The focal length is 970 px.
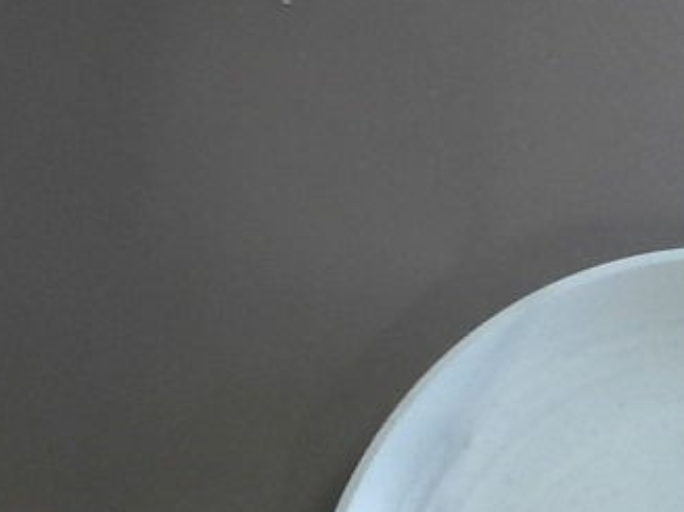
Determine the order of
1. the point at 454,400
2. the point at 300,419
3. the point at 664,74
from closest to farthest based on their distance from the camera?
the point at 454,400 < the point at 300,419 < the point at 664,74

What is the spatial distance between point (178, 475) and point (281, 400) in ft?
0.10

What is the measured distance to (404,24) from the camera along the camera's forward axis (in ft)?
0.91

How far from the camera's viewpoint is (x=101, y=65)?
0.911ft

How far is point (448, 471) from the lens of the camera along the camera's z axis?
0.771ft

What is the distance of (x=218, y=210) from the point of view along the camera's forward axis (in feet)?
0.87

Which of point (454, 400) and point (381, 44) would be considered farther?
point (381, 44)

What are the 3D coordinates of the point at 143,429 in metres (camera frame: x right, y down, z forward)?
(-0.050, 0.044, 0.251)

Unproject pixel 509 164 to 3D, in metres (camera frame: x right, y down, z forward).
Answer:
(0.046, -0.025, 0.267)

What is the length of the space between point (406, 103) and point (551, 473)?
10.8 centimetres

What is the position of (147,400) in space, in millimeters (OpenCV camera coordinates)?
(-49, 37, 253)

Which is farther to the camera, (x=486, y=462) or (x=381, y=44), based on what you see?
(x=381, y=44)

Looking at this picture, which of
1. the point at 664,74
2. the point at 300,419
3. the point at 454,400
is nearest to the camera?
the point at 454,400

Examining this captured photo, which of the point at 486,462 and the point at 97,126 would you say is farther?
the point at 97,126

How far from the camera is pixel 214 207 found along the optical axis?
0.873 ft

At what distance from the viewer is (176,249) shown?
263 millimetres

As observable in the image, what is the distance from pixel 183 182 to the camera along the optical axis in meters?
0.27

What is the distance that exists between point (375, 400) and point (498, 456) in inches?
1.39

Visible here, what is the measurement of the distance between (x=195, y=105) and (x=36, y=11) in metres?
0.05

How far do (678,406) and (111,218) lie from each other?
15.7 cm

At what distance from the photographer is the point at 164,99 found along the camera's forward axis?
0.27m

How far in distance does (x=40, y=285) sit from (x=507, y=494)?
0.432 feet

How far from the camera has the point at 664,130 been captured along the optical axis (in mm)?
268
